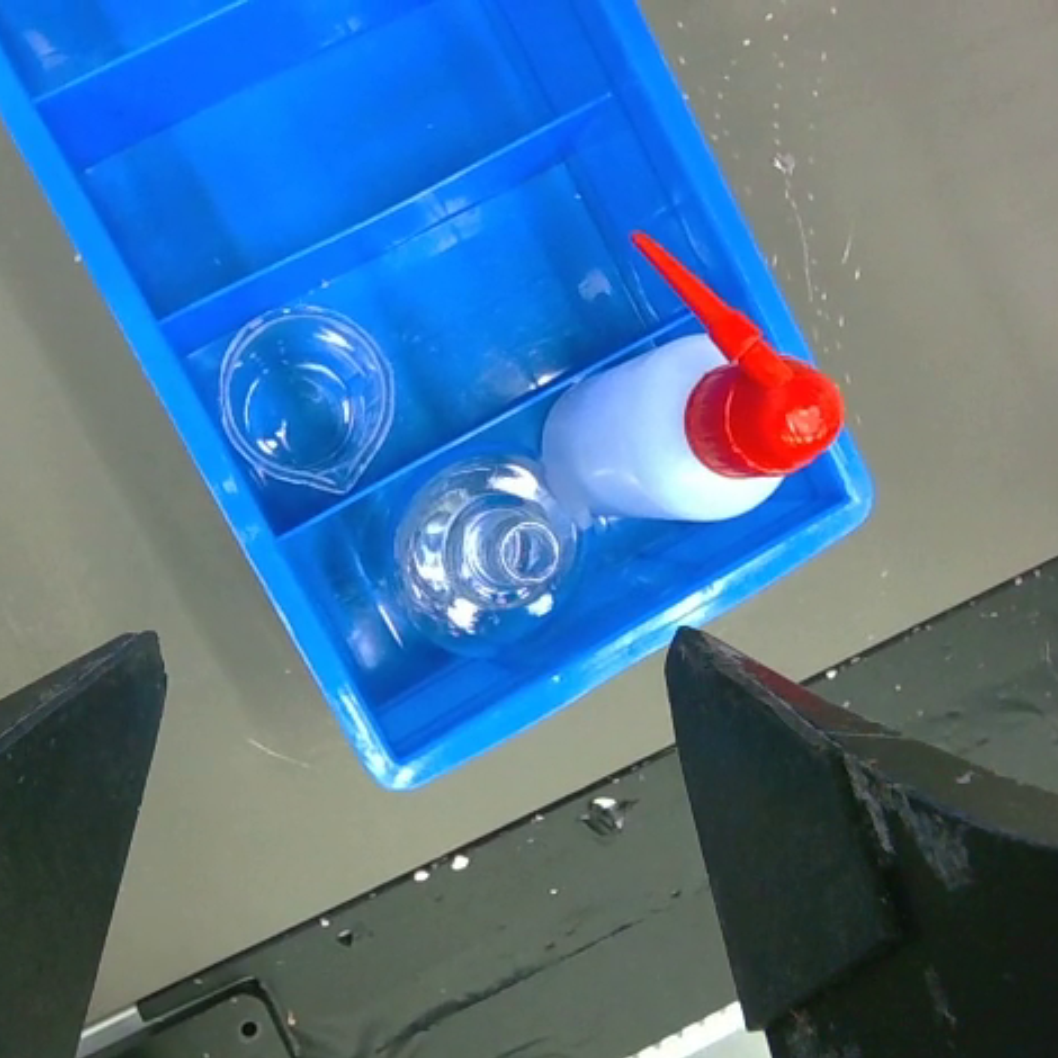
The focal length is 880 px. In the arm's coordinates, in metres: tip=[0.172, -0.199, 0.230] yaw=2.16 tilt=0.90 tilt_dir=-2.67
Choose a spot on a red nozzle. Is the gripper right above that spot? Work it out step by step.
Red nozzle: at (761, 415)
Going straight down, the gripper lands at: (338, 598)
Error right in the image ≈ 0.102 m
Error up in the image ≈ 0.053 m
Image right, in the arm's axes = (cos(yaw), sin(yaw)) = (cos(2.16), sin(2.16)) = (-0.556, 0.831)
Image up, in the arm's axes = (-sin(yaw), cos(yaw)) = (-0.831, -0.556)
Move = error right · image right + error up · image up = 0.102 · (-0.556, 0.831) + 0.053 · (-0.831, -0.556) = (-0.101, 0.055) m
New position = tip + move = (0.172, -0.199) + (-0.101, 0.055) = (0.071, -0.144) m
Distance to move = √((-0.101)² + 0.055²) = 0.115 m
Lined up (within 0.02 m)? 0.115 ≥ 0.02, so no
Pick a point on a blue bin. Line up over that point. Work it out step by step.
Blue bin: at (341, 151)
Going straight down, the gripper lands at: (338, 598)
Error right in the image ≈ 0.000 m
Error up in the image ≈ 0.180 m
Image right, in the arm's axes = (cos(yaw), sin(yaw)) = (cos(2.16), sin(2.16)) = (-0.556, 0.831)
Image up, in the arm's axes = (-sin(yaw), cos(yaw)) = (-0.831, -0.556)
Move = error right · image right + error up · image up = 0.000 · (-0.556, 0.831) + 0.180 · (-0.831, -0.556) = (-0.150, -0.100) m
New position = tip + move = (0.172, -0.199) + (-0.150, -0.100) = (0.022, -0.299) m
Distance to move = √((-0.150)² + (-0.100)²) = 0.180 m
Lined up to begin with (within 0.02 m)? 0.180 ≥ 0.02, so no
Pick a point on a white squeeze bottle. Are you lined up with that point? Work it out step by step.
White squeeze bottle: at (687, 433)
Going straight down, the gripper lands at: (338, 598)
Error right in the image ≈ 0.096 m
Error up in the image ≈ 0.052 m
Image right, in the arm's axes = (cos(yaw), sin(yaw)) = (cos(2.16), sin(2.16)) = (-0.556, 0.831)
Image up, in the arm's axes = (-sin(yaw), cos(yaw)) = (-0.831, -0.556)
Move = error right · image right + error up · image up = 0.096 · (-0.556, 0.831) + 0.052 · (-0.831, -0.556) = (-0.097, 0.051) m
New position = tip + move = (0.172, -0.199) + (-0.097, 0.051) = (0.075, -0.148) m
Distance to move = √((-0.097)² + 0.051²) = 0.110 m
Lined up (within 0.02 m)? 0.110 ≥ 0.02, so no
